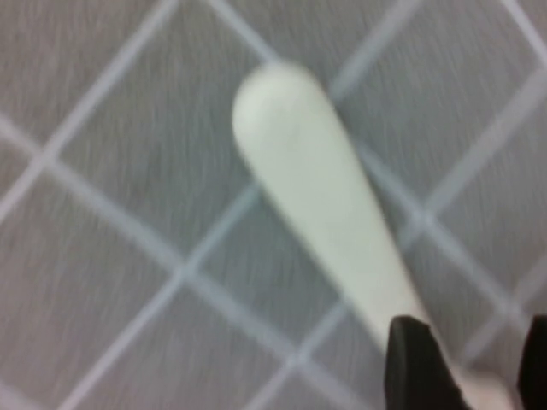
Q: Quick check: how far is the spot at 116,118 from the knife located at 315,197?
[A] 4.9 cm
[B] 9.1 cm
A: [A] 4.9 cm
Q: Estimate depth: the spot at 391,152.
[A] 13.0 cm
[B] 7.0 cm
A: [A] 13.0 cm
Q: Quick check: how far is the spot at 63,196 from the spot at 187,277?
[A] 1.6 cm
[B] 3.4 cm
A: [B] 3.4 cm
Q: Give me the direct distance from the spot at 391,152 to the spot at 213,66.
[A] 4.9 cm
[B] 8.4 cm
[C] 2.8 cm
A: [A] 4.9 cm
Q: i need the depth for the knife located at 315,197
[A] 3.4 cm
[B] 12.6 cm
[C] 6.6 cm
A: [B] 12.6 cm
